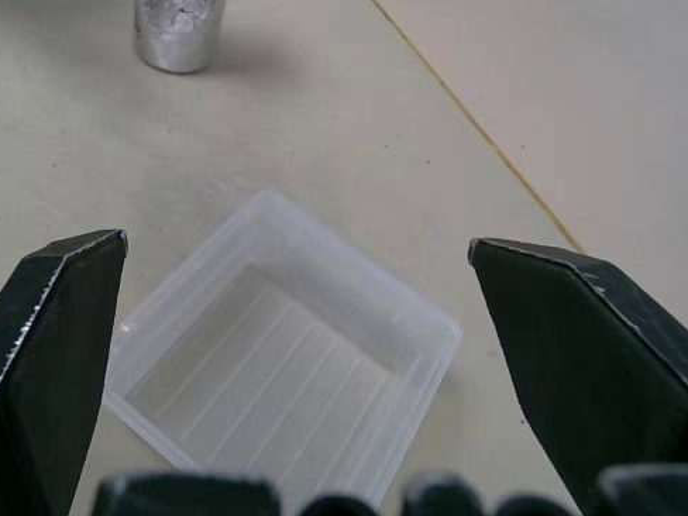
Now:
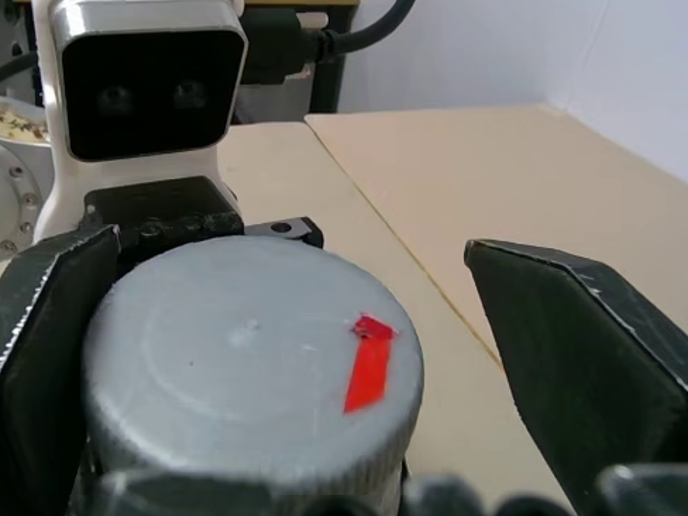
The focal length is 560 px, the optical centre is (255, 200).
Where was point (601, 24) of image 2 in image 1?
out of view
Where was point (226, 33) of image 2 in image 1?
moved
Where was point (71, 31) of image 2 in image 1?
out of view
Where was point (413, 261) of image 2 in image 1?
out of view
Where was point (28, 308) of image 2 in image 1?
on the gripper
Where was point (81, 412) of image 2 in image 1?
on the gripper
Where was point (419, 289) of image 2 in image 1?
out of view
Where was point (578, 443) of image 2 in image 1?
on the gripper
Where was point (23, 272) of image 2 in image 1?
on the gripper
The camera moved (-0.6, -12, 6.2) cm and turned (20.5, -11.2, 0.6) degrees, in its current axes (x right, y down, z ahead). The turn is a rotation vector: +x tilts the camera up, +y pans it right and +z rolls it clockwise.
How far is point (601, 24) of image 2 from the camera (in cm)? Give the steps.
Match in image 1: out of view, so can't triangulate
Depth ≈ 72.9 cm
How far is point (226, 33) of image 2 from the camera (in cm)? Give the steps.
Match in image 1: it moved, so can't triangulate
Depth ≈ 12.1 cm
